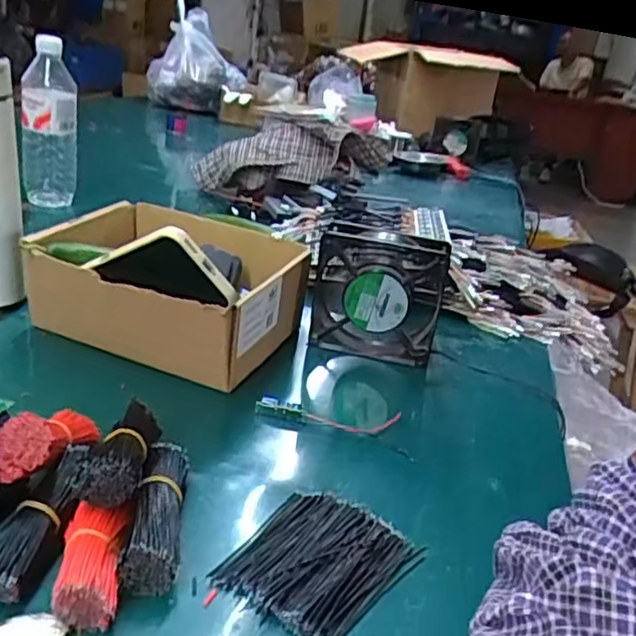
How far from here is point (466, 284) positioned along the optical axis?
0.725 metres

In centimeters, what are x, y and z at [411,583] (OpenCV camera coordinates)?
(5.6, 15.8, 38.9)

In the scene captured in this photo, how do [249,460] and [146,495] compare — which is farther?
[249,460]

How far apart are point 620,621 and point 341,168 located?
87.5cm

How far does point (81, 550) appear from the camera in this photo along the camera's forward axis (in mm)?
352

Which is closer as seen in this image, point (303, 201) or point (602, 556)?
point (602, 556)

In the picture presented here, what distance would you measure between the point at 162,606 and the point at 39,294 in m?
0.329

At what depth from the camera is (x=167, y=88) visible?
1.795 metres

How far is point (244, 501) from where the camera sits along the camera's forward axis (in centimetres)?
44.0

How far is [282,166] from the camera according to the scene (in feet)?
3.362

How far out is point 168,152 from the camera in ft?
5.601

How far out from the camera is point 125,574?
35.4 centimetres

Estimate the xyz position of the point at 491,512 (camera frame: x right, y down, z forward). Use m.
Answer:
(0.120, 0.134, 0.452)

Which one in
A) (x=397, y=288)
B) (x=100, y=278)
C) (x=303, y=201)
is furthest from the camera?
(x=303, y=201)

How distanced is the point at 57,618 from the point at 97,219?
42.0cm

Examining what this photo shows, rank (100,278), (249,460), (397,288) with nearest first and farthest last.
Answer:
(249,460) < (100,278) < (397,288)

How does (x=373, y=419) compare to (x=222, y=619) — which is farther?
(x=373, y=419)

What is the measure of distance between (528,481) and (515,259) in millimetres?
356

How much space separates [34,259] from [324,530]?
1.133 ft

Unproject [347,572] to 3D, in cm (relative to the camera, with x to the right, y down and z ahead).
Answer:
(1.7, 14.9, 38.3)

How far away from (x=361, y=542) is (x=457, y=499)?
0.091m

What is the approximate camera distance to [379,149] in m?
1.124

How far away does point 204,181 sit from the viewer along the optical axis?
1.084m
